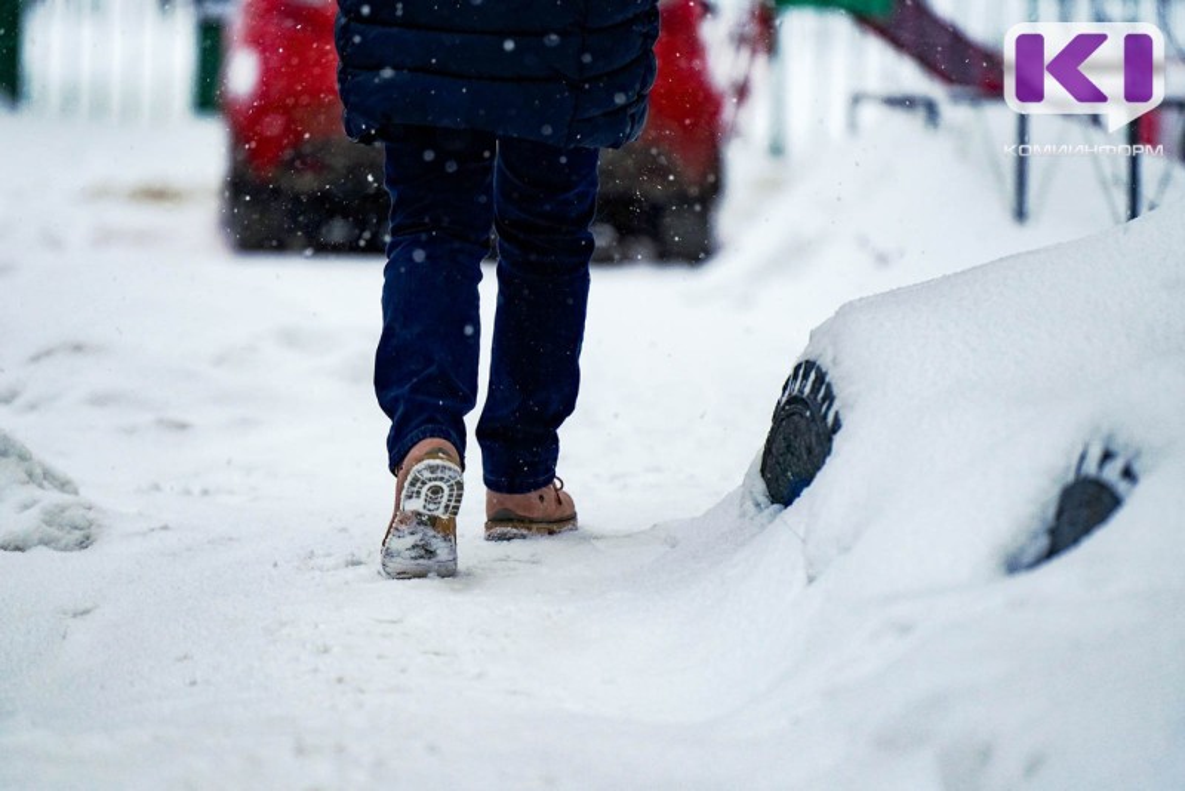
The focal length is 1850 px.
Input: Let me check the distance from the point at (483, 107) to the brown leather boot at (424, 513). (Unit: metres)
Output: Straight line: 0.55 m.
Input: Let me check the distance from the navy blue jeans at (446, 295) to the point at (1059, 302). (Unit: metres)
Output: Straight line: 0.85 m.
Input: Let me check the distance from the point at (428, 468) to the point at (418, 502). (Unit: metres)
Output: Straight line: 0.05 m.
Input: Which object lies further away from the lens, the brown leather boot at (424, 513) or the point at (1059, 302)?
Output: The brown leather boot at (424, 513) is more distant.
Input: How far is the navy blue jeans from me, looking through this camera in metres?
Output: The camera is 2.55 m from the navy blue jeans.
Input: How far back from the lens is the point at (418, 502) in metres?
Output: About 2.46 m.
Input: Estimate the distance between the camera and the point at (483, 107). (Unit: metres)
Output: About 2.50 m.
